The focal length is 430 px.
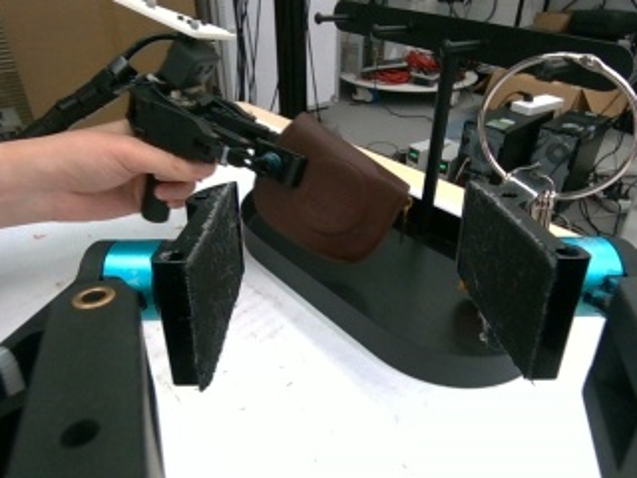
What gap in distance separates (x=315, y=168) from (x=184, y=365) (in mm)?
247

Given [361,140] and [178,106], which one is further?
[361,140]

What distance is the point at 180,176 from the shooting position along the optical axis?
1.044 ft

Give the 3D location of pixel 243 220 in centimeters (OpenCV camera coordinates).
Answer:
(-7.2, -1.8, 41.8)

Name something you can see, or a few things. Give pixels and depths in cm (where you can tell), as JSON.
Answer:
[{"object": "pouch", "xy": [333, 200], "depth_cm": 31.7}, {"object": "metal key ring", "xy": [560, 110]}]

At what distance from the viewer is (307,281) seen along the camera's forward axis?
33.0cm

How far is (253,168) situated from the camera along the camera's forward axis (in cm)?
31.3

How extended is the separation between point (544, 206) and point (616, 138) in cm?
250.6

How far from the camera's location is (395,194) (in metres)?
0.305

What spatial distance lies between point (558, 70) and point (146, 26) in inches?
72.19

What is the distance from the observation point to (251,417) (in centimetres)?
25.9

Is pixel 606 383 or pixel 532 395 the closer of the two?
pixel 606 383

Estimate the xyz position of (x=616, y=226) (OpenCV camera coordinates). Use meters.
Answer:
(1.136, -0.050, 1.646)

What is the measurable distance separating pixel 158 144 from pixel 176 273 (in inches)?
10.31

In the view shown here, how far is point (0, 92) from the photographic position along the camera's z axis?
6.679ft

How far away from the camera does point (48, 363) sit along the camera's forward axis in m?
0.056

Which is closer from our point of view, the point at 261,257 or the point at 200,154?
the point at 200,154

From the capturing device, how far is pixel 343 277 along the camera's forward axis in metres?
0.367
